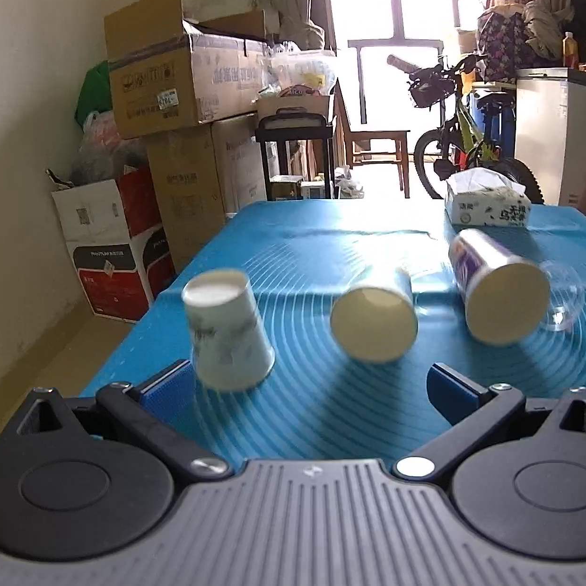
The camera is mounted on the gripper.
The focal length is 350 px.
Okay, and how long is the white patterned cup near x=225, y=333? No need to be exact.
~98 millimetres

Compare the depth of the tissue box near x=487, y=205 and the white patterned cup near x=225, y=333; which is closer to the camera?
the white patterned cup

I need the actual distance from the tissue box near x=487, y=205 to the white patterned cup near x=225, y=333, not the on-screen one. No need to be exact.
~440 millimetres

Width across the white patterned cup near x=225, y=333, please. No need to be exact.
~57 millimetres

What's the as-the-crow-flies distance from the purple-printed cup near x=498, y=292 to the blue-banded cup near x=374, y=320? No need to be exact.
~106 millimetres

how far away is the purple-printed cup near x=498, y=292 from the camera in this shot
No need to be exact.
~259 millimetres

